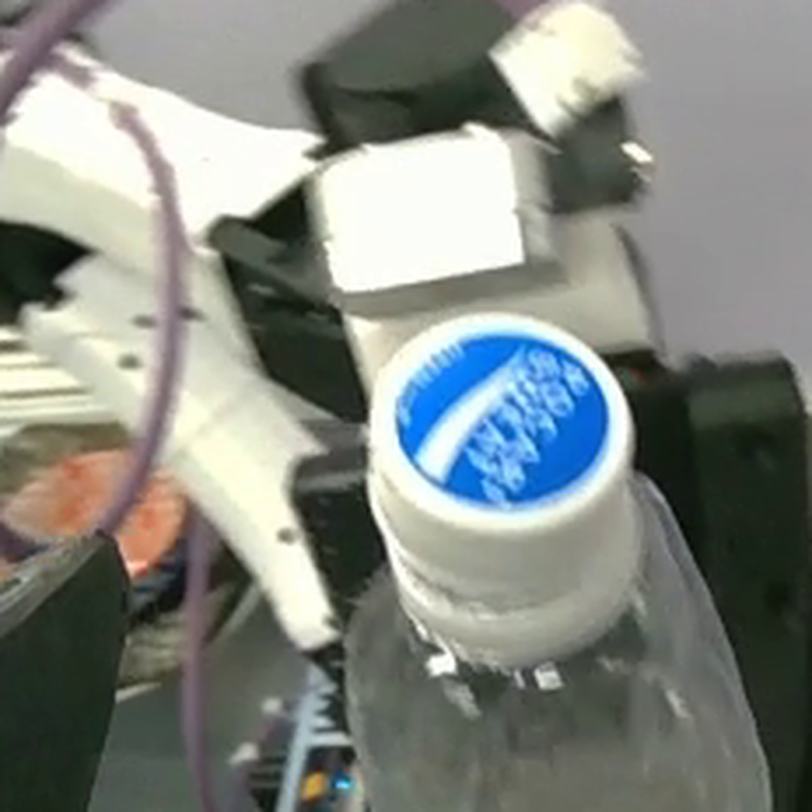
**Is the cap at (x=498, y=418) narrow enough for a parallel gripper with a 2in stroke?**
yes

**To reach the cap at (x=498, y=418) in this image, which way should the bottle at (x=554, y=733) go vertically?**
up

**Does the bottle have to move left or right to be centred horizontally in the picture?**
left

